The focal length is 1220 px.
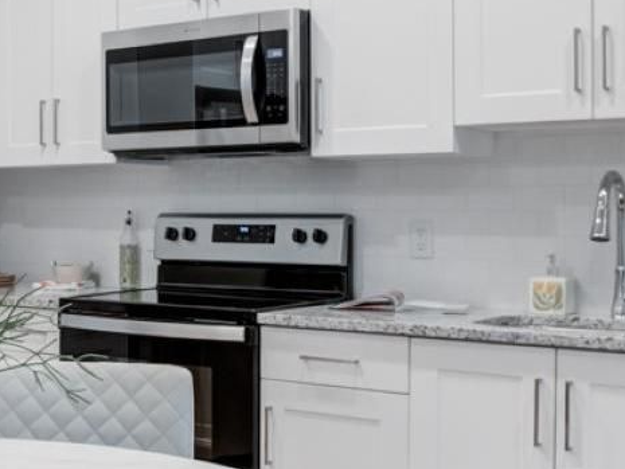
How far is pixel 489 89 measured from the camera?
337 cm

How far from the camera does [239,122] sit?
144 inches

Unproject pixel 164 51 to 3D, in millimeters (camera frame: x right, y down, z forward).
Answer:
(-459, -566, 3776)

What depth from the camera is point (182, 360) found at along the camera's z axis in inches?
138

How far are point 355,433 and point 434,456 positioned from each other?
0.71 feet

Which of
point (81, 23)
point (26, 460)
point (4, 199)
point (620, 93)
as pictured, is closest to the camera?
point (26, 460)

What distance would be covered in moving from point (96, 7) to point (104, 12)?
4 cm

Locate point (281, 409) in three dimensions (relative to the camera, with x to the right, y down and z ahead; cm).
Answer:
(-9, 47, 336)

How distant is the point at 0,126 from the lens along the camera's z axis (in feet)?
13.8

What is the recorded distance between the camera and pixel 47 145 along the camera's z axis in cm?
411

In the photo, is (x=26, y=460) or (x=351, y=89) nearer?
(x=26, y=460)

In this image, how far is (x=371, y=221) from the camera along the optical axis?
12.9ft

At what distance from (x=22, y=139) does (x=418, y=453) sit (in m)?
1.82

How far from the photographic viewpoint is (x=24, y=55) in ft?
13.6

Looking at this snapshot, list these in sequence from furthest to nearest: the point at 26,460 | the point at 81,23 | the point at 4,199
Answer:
1. the point at 4,199
2. the point at 81,23
3. the point at 26,460

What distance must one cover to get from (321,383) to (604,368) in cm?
71

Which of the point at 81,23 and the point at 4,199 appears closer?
the point at 81,23

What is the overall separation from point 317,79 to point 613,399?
1.22m

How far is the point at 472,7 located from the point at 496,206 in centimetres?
64

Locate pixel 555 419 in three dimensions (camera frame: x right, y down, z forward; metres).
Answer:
(0.53, 0.43, 3.03)

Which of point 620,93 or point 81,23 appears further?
point 81,23

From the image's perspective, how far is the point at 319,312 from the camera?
3440 mm

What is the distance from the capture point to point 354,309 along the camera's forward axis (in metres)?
3.58
